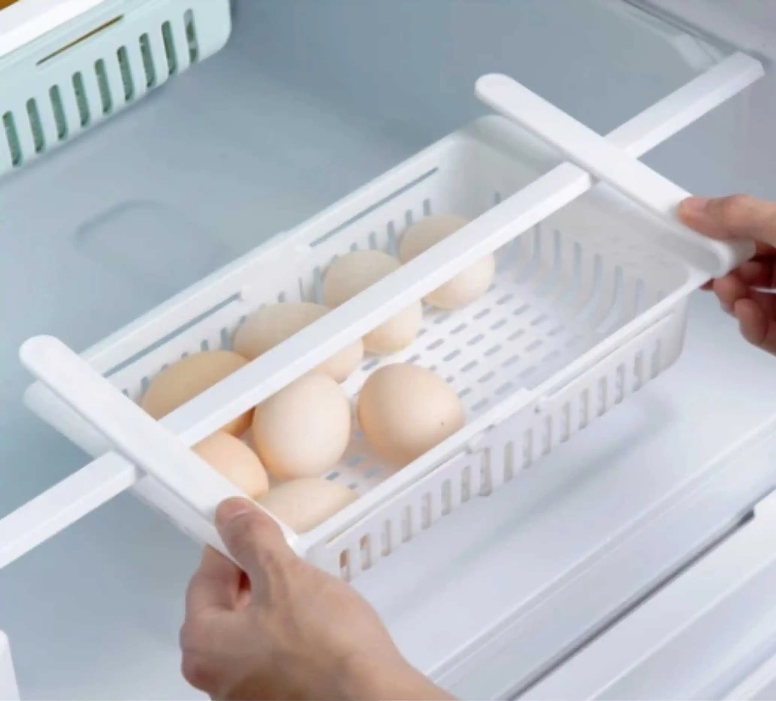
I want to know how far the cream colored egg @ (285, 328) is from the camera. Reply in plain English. Roughly 101.4 centimeters.
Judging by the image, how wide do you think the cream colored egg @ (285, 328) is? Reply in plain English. Looks like 3.6 centimeters.
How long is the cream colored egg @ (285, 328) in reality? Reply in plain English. around 5.7 centimeters
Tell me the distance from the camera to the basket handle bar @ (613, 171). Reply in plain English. Close to 99.2 centimeters.
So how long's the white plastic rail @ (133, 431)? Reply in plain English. I'd say 13.6 centimeters.
